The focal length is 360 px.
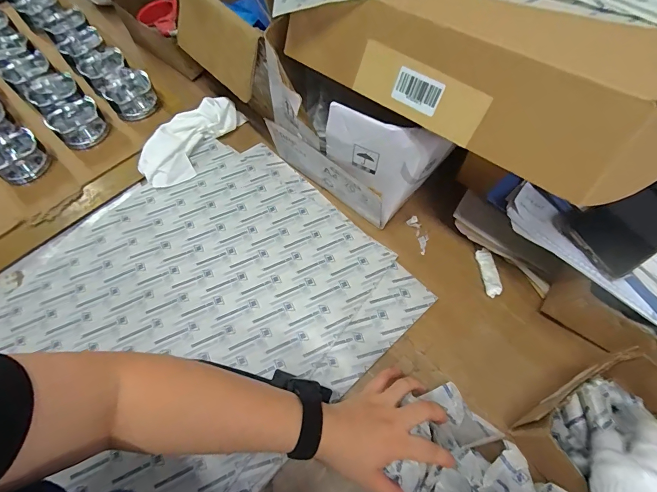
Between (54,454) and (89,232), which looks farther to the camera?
(89,232)

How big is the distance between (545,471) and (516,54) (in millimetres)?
399

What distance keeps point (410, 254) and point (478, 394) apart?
0.687ft

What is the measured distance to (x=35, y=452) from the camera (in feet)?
0.79

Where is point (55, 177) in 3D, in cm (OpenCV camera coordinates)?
(-46.4, -11.7, 61.5)

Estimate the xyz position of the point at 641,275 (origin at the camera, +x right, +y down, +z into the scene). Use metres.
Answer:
(0.337, 0.032, 0.390)

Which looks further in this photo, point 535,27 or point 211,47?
point 211,47

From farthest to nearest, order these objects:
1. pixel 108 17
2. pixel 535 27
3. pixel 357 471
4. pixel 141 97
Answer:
1. pixel 108 17
2. pixel 141 97
3. pixel 357 471
4. pixel 535 27

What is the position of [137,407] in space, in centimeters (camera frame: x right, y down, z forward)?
(-15.8, 13.4, 29.9)

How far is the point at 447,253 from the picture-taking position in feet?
1.79

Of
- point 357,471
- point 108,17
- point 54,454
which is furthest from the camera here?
point 108,17

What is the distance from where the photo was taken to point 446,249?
55.0 cm

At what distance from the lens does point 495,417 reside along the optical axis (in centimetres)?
44.0

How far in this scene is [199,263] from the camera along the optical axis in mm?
536

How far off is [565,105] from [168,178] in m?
0.55

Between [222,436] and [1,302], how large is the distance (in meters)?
0.42

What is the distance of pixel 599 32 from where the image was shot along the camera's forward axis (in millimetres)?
288

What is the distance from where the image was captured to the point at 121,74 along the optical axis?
0.66 meters

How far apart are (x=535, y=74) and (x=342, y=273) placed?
330 mm

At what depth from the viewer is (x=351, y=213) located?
0.57 metres

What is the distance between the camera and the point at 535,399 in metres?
0.44

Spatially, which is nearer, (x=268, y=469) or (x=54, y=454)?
(x=54, y=454)

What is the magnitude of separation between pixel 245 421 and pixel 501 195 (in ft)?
1.28
